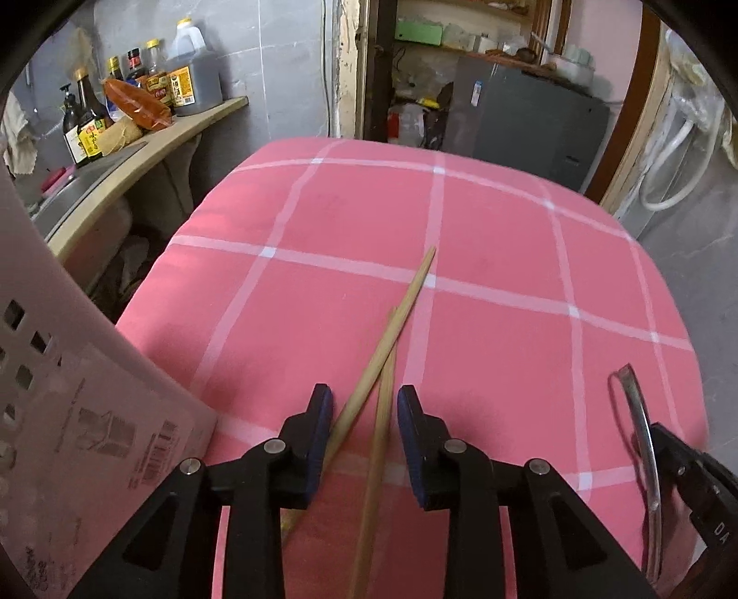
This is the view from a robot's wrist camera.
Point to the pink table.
column 508, row 240

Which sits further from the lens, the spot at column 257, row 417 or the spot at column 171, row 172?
spot at column 171, row 172

